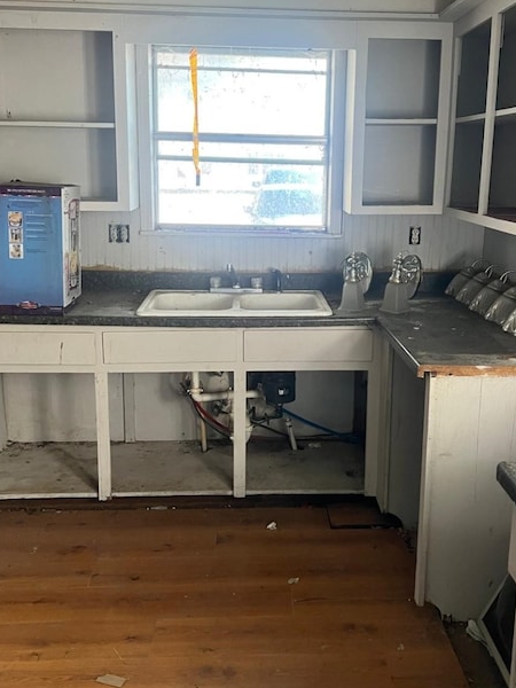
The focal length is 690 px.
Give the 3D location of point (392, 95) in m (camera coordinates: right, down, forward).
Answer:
(0.65, -1.19, 3.21)

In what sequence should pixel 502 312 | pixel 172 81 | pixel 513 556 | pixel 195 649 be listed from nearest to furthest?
pixel 513 556
pixel 195 649
pixel 502 312
pixel 172 81

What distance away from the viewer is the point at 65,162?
10.8ft

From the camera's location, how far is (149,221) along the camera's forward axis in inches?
131

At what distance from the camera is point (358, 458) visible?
135 inches

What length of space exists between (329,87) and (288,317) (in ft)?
3.97

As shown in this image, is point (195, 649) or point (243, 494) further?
point (243, 494)

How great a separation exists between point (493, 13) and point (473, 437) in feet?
5.12

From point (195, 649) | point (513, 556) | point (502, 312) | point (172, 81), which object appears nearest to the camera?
point (513, 556)

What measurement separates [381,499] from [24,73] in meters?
2.54

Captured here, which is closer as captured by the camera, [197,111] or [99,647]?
[99,647]

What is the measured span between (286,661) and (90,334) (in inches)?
57.9

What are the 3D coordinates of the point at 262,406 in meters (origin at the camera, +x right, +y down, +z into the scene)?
(0.02, 0.31, 3.47)

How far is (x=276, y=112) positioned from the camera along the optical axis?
3292 mm

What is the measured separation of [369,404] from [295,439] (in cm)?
68

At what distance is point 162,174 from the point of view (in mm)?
3360

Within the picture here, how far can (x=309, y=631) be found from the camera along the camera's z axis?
231 centimetres

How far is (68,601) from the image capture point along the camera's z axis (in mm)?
2484

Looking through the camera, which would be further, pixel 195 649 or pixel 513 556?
pixel 195 649

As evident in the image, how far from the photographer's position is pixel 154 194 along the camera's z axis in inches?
131

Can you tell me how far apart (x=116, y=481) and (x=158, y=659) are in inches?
45.3

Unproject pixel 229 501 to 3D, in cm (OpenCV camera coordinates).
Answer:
(-12, 70, 312)

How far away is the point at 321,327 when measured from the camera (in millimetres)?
2899
